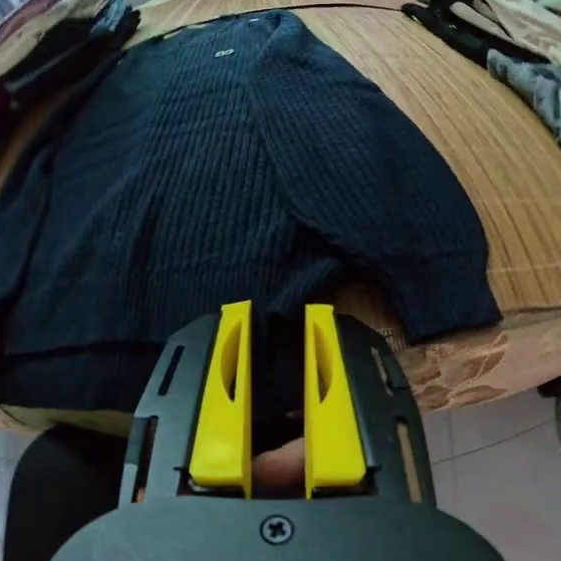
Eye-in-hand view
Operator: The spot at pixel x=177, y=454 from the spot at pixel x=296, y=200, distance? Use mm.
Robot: 167 millimetres
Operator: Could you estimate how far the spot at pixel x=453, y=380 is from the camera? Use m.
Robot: 0.165 metres
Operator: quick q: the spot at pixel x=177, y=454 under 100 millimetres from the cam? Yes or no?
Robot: Yes
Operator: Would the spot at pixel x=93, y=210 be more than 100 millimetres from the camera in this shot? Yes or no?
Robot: Yes
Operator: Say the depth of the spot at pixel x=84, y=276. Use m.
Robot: 0.192 metres
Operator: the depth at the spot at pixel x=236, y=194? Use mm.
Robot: 202 millimetres
